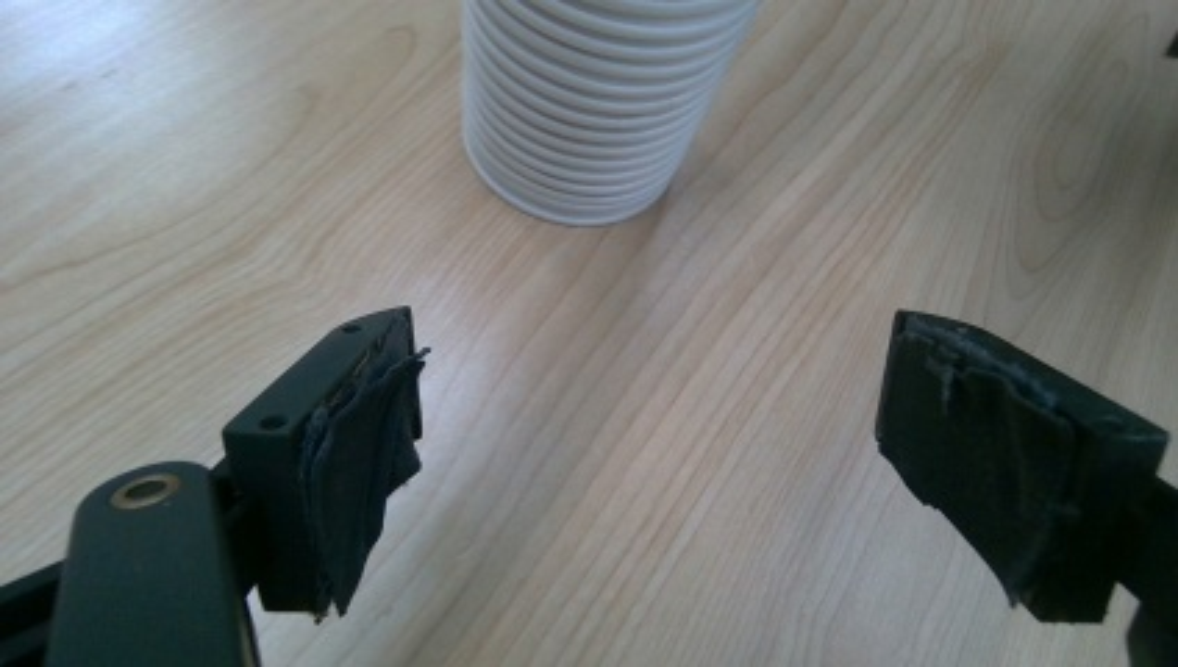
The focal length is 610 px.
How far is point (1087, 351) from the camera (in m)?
0.205
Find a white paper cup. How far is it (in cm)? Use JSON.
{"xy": [590, 76], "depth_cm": 13.6}
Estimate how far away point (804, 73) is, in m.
0.235
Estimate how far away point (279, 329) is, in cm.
15.7
